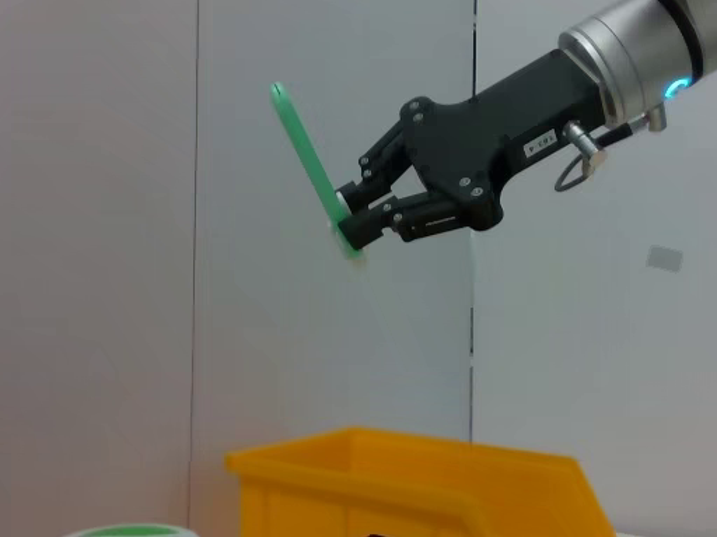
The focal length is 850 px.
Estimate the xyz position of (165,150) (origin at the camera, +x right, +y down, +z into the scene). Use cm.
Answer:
(-12.9, -7.9, 57.1)

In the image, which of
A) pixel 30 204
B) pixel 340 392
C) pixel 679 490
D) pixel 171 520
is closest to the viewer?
pixel 30 204

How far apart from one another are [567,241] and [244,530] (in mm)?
465

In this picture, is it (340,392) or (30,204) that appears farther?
(340,392)

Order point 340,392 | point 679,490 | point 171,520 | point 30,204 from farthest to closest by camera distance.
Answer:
point 679,490 → point 340,392 → point 171,520 → point 30,204

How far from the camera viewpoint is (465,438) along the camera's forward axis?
901 mm

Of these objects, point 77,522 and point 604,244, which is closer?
point 77,522

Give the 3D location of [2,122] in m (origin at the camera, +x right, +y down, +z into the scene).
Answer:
(-0.197, -0.081, 0.477)

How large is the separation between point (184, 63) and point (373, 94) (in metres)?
0.225

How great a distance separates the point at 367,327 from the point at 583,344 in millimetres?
236

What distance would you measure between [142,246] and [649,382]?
0.508 meters

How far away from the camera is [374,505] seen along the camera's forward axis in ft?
1.597

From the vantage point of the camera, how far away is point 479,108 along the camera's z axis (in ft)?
1.280

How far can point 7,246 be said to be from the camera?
1.573ft

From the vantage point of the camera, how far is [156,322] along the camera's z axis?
56.5cm

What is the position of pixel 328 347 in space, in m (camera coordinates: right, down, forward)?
(-0.025, 0.066, 0.711)

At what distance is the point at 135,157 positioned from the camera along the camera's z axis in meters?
0.550

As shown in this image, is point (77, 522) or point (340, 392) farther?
point (340, 392)

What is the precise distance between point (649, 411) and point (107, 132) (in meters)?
0.563

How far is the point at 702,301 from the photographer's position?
795mm

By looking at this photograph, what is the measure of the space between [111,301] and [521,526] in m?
0.304

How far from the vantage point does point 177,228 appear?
1.896 ft

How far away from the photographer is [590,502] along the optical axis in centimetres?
54.7
